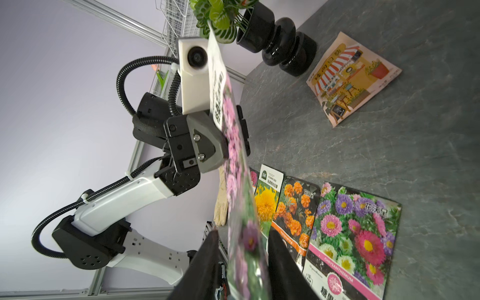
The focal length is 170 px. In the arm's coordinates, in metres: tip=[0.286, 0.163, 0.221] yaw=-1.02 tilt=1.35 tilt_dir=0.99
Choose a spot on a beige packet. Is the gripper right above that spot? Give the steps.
Beige packet: pixel (353, 78)
Where the gripper would land: (421, 258)
Gap right in the image: about 0.031 m, ignoring height (the point only appears left of the landing spot because of the viewpoint)
Gap up in the image: about 0.251 m
Image right, in the arm's axes = (cos(yaw), sin(yaw)) = (cos(-1.02), sin(-1.02)) = (0.523, -0.852)
Image up, in the arm's axes = (-sin(yaw), cos(yaw)) = (0.852, 0.523)
Move = gap right * image right + gap up * image up = 0.031 * (0.523, -0.852) + 0.251 * (0.852, 0.523) = (0.230, 0.105) m
Target = tip + move = (0.286, 0.163) + (0.230, 0.105) = (0.516, 0.268) m
Distance to move = sqrt(0.230^2 + 0.105^2) = 0.253 m
Lined up (within 0.02 m)? 0.253 >= 0.02, so no
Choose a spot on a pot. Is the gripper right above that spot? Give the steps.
Pot: pixel (260, 23)
Where the gripper would land: (421, 258)
Gap right in the image: about -0.018 m
Gap up in the image: about 0.388 m
Image right, in the arm's axes = (cos(yaw), sin(yaw)) = (cos(-1.02), sin(-1.02)) = (0.523, -0.852)
Image up, in the arm's axes = (-sin(yaw), cos(yaw)) = (0.852, 0.523)
Move = gap right * image right + gap up * image up = -0.018 * (0.523, -0.852) + 0.388 * (0.852, 0.523) = (0.321, 0.218) m
Target = tip + move = (0.286, 0.163) + (0.321, 0.218) = (0.607, 0.381) m
Distance to move = sqrt(0.321^2 + 0.218^2) = 0.388 m
Lined up (within 0.02 m)? 0.388 >= 0.02, so no
